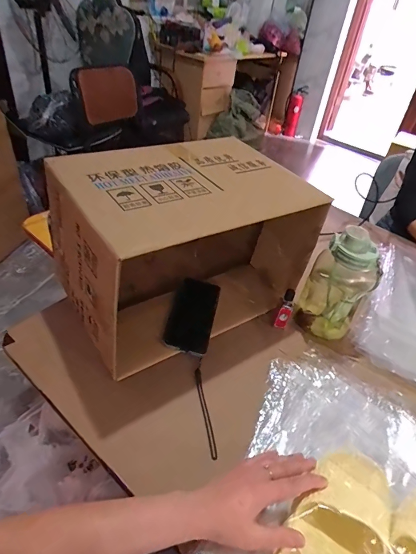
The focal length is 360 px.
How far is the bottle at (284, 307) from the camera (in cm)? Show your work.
Edges: (293, 289), (278, 328)
Actual size: about 7.8 cm
Size in the image = sqrt((293 - 278)^2 + (328 - 289)^2) = 42 px
Depth = focal length * actual size / size in the image = 360 * 7.8 / 42 = 66.9 cm
